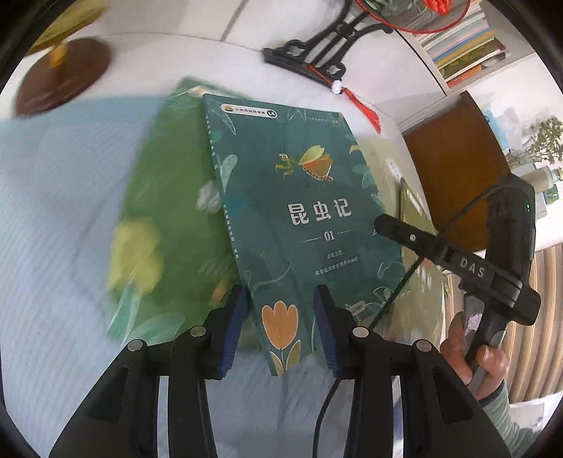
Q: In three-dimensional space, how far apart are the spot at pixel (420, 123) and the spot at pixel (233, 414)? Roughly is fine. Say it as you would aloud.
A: Seventy centimetres.
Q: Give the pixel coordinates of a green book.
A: (158, 229)
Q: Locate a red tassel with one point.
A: (365, 110)
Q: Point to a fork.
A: No fork visible.
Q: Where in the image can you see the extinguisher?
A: Not in this picture.
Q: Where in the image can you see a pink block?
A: Pink block not found.
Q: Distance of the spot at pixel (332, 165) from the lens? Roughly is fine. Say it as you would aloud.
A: Twenty centimetres.
